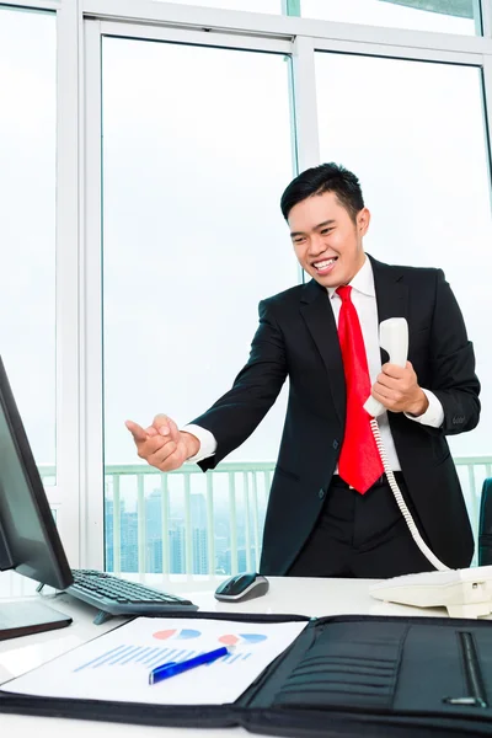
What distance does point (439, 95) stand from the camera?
3100mm

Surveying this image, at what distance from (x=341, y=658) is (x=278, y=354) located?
130 cm

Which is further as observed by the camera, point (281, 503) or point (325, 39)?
point (325, 39)

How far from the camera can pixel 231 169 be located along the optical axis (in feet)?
9.70

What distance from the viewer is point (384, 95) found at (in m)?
3.02

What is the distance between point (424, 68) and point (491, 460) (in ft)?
7.32

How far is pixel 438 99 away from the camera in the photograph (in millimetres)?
3094

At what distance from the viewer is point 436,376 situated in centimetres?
182

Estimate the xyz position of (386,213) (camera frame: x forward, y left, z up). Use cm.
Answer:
(297, -61, 67)

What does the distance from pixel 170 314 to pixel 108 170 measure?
26.6 inches

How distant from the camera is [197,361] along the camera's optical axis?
3.08 meters

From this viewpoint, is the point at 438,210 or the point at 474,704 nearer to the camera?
the point at 474,704

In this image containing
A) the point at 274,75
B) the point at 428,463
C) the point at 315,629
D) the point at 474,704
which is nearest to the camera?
the point at 474,704

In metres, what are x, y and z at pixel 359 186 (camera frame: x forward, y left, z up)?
(1.98, -0.33, 0.52)

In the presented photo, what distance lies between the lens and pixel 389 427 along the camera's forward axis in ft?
5.70

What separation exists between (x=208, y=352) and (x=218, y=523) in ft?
6.00

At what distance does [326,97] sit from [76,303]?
1378 millimetres

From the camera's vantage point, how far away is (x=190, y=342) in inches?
122

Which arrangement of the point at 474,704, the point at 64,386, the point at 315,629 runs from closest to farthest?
1. the point at 474,704
2. the point at 315,629
3. the point at 64,386

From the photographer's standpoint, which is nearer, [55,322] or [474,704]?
[474,704]

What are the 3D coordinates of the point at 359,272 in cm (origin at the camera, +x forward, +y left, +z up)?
(191, -31, 27)

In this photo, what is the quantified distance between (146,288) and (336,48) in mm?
1295

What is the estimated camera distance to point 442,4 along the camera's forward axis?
312cm
